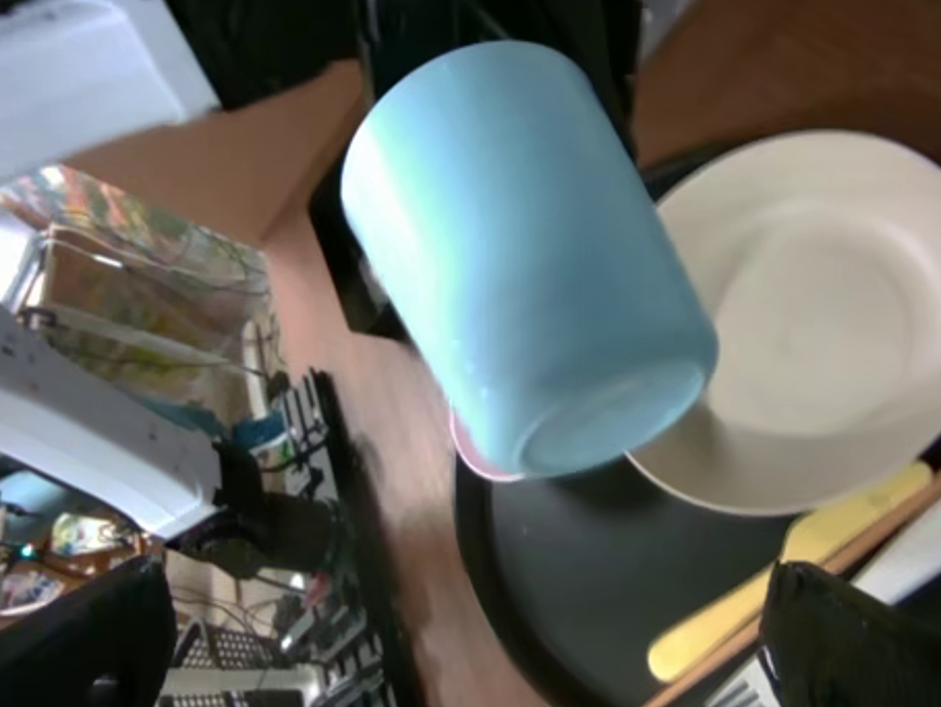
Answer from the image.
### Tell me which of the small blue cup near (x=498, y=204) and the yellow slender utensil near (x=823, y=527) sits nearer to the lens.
The small blue cup.

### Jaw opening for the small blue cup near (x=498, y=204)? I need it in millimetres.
64 mm.

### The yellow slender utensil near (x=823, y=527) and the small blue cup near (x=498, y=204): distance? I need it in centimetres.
28.1 cm.

